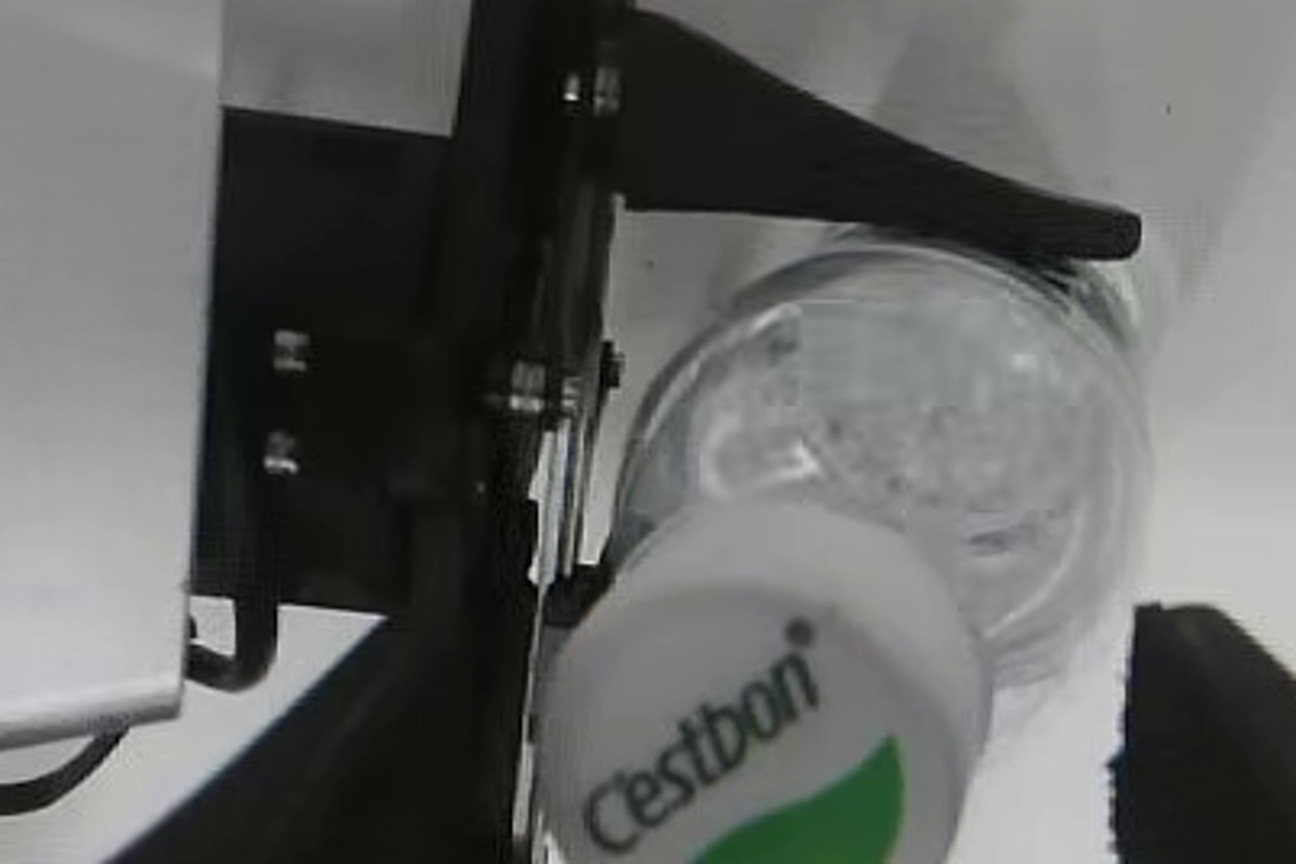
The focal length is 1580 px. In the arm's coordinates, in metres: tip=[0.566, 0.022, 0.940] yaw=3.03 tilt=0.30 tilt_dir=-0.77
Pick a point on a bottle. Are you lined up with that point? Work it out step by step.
Bottle: pixel (884, 475)
Spot straight below the gripper: (795, 729)
Error right in the image ≈ -0.002 m
Error up in the image ≈ 0.005 m
Image right, in the arm's axes = (cos(yaw), sin(yaw)) = (cos(3.03), sin(3.03)) = (-0.994, 0.111)
Image up, in the arm's axes = (-sin(yaw), cos(yaw)) = (-0.111, -0.994)
Move = error right × image right + error up × image up = -0.002 × (-0.994, 0.111) + 0.005 × (-0.111, -0.994) = (0.001, -0.005) m
New position = tip + move = (0.566, 0.022) + (0.001, -0.005) = (0.567, 0.017) m
Distance to move = √(0.001² + (-0.005)²) = 0.005 m
Lined up (within 0.02 m)? 0.005 < 0.02, so yes
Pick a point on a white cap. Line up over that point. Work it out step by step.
White cap: pixel (762, 714)
Spot straight below the gripper: (795, 729)
Error right in the image ≈ -0.001 m
Error up in the image ≈ 0.005 m
Image right, in the arm's axes = (cos(yaw), sin(yaw)) = (cos(3.03), sin(3.03)) = (-0.994, 0.111)
Image up, in the arm's axes = (-sin(yaw), cos(yaw)) = (-0.111, -0.994)
Move = error right × image right + error up × image up = -0.001 × (-0.994, 0.111) + 0.005 × (-0.111, -0.994) = (0.000, -0.005) m
New position = tip + move = (0.566, 0.022) + (0.000, -0.005) = (0.566, 0.017) m
Distance to move = √(0.000² + (-0.005)²) = 0.005 m
Lined up already (within 0.02 m)? 0.005 < 0.02, so yes
